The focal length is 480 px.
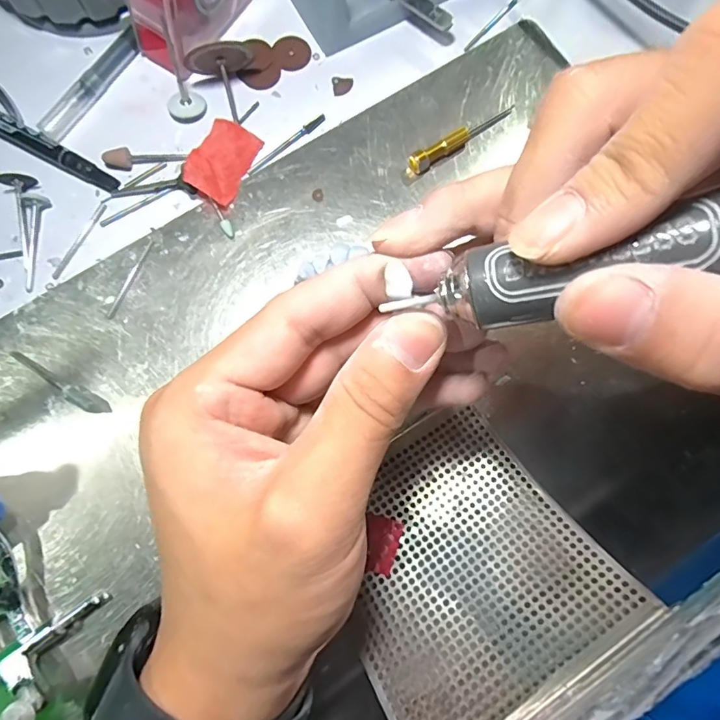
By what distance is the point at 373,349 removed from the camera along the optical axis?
0.433 ft

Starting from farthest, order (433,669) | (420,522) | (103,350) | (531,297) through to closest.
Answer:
(103,350) → (420,522) → (433,669) → (531,297)

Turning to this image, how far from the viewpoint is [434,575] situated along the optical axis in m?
0.20

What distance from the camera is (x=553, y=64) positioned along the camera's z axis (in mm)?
259

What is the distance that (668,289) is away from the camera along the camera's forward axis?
0.299 ft

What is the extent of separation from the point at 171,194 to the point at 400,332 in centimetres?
17.2

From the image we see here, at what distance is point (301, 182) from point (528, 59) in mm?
142

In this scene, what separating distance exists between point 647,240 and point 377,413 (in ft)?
0.24

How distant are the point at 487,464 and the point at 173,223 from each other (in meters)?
0.19

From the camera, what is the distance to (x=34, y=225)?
0.24m

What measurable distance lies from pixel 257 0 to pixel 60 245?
0.17 m

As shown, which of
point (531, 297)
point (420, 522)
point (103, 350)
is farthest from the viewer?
point (103, 350)

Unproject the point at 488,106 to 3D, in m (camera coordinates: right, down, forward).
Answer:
(0.068, -0.135, 0.256)

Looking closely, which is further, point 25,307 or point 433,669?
point 25,307

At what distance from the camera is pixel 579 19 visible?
0.875ft

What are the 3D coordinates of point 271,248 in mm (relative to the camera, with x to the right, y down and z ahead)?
(-44, -55, 239)

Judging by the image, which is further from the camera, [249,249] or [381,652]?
[249,249]

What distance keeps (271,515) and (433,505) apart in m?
0.11

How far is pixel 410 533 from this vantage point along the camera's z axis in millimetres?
205

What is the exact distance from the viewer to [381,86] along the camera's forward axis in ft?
0.84

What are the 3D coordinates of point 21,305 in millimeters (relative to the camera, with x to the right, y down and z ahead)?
(-163, -26, 232)

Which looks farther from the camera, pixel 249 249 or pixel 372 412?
pixel 249 249

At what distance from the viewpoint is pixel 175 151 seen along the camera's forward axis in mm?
248
